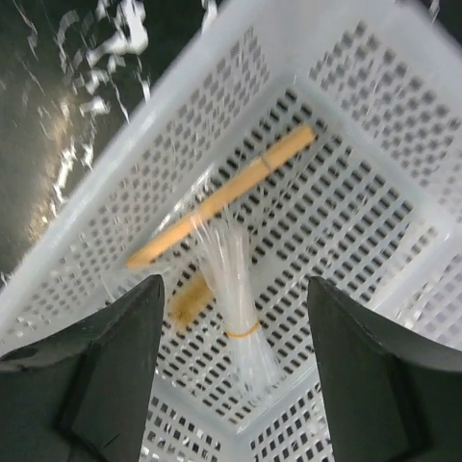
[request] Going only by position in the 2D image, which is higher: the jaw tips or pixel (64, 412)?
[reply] The jaw tips.
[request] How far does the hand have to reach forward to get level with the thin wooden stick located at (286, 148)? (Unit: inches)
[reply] 5 in.
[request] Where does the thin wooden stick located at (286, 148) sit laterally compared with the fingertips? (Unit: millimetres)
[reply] Right 35 mm.
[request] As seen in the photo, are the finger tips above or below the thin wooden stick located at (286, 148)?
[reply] Below.
